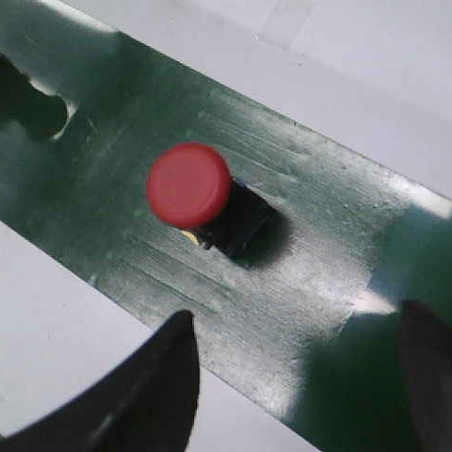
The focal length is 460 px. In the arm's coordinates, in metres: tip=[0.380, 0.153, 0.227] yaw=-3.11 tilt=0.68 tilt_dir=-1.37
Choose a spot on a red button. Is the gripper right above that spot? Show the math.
Red button: at (188, 183)
Spot straight below the gripper: (340, 354)
Error right in the picture ≈ -0.056 m
Error up in the picture ≈ 0.069 m
Picture right, in the arm's axes = (cos(yaw), sin(yaw)) = (cos(-3.11), sin(-3.11)) = (-1.000, -0.032)
Picture up, in the arm's axes = (-sin(yaw), cos(yaw)) = (0.032, -1.000)
Move = error right × picture right + error up × picture up = -0.056 × (-1.000, -0.032) + 0.069 × (0.032, -1.000) = (0.058, -0.067) m
Goal = tip + move = (0.380, 0.153) + (0.058, -0.067) = (0.438, 0.086) m
Length of the move = √(0.058² + (-0.067)²) = 0.089 m
Lined up (within 0.02 m)? 0.089 ≥ 0.02, so no
